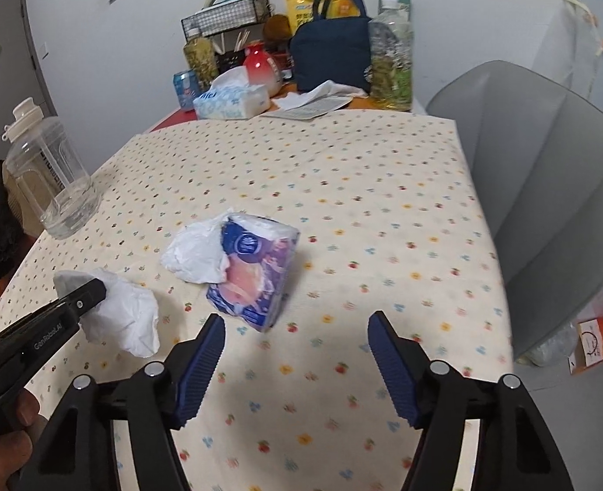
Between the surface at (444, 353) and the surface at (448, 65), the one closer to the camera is the surface at (444, 353).
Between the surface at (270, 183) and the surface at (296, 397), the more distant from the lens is the surface at (270, 183).
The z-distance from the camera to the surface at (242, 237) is 7.2 in.
